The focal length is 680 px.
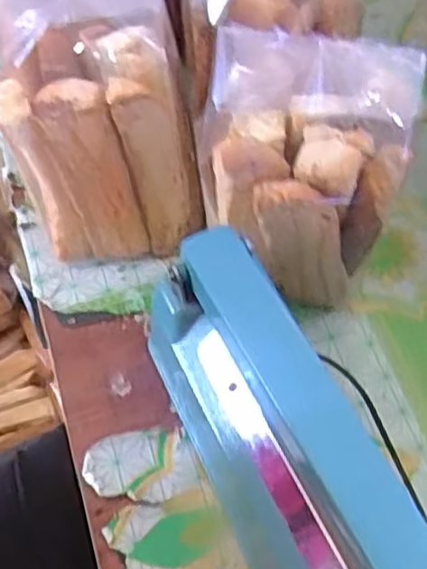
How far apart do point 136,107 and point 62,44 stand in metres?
0.06

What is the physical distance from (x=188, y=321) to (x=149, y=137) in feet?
0.38

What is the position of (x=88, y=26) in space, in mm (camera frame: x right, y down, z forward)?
(-69, -143, 386)

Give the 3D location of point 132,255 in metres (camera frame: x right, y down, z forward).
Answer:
(-0.058, -0.020, 0.489)

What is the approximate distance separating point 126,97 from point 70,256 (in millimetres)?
147

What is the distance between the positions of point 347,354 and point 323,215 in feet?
0.39

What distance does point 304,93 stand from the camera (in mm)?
353

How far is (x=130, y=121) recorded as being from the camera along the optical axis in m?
0.40

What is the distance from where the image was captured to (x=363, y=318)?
17.81 inches

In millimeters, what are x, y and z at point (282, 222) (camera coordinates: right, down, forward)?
(38, -34, 372)

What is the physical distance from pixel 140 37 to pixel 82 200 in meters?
0.11

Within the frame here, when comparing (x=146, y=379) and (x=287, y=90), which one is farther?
(x=146, y=379)

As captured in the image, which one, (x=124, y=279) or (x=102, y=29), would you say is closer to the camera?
(x=102, y=29)

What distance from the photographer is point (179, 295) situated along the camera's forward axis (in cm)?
37.3

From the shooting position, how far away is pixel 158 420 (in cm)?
42.3

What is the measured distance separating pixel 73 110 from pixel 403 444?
276 mm

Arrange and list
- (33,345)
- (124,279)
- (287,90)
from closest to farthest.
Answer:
(287,90) → (124,279) → (33,345)

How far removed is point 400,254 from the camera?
0.47m

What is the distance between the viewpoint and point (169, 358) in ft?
1.26

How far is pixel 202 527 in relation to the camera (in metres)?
0.39

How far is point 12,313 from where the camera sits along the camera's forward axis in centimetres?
101.9

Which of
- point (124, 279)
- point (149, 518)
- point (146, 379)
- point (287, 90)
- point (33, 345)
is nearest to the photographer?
point (287, 90)

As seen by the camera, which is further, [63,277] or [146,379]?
[63,277]
